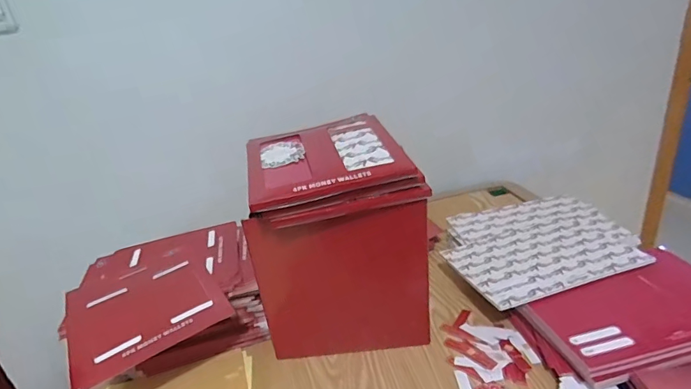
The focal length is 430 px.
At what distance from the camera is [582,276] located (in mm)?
604

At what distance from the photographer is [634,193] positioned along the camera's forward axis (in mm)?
1251

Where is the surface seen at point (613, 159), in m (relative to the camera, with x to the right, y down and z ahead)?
(0.756, -0.098, 1.255)

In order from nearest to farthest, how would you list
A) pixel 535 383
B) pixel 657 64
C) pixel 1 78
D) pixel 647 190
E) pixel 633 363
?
pixel 633 363, pixel 535 383, pixel 1 78, pixel 657 64, pixel 647 190

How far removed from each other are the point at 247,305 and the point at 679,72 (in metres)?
1.15

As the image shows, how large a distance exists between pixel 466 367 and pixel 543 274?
0.18 meters

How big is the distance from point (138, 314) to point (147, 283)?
2.93 inches

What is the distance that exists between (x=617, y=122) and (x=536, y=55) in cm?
28.8

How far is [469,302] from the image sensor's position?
0.68 m

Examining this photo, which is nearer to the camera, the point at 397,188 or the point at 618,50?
the point at 397,188

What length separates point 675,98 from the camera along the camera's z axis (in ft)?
3.71

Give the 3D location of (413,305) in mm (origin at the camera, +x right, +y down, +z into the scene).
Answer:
(93, 153, 594)

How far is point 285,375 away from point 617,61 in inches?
44.15

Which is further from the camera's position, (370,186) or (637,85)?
(637,85)

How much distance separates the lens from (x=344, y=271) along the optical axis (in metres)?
0.59

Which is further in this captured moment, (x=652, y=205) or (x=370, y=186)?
(x=652, y=205)

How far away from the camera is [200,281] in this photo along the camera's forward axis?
2.044 ft

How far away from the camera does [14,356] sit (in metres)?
0.91

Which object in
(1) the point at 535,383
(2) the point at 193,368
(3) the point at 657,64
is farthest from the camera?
(3) the point at 657,64

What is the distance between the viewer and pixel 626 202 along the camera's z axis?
1272mm

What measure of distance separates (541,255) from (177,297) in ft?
1.77

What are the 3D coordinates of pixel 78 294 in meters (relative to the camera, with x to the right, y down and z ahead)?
(-0.404, 0.151, 0.633)

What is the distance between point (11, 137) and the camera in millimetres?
799
